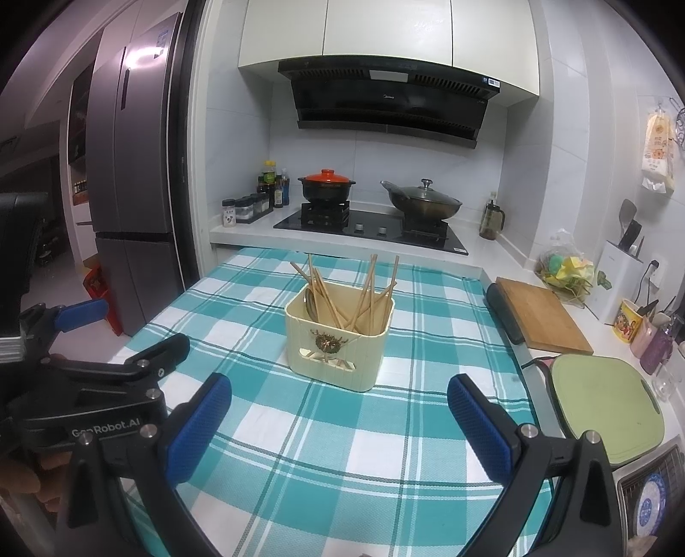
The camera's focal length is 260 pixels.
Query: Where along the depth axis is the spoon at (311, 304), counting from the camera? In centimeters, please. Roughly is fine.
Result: about 46 centimeters
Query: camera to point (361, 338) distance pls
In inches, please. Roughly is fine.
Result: about 14 inches
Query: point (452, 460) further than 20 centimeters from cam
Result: yes
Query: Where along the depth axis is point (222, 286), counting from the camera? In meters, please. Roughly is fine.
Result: about 0.69 meters
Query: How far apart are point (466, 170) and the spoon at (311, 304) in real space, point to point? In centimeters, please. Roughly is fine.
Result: about 116 centimeters
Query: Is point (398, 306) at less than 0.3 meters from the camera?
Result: no
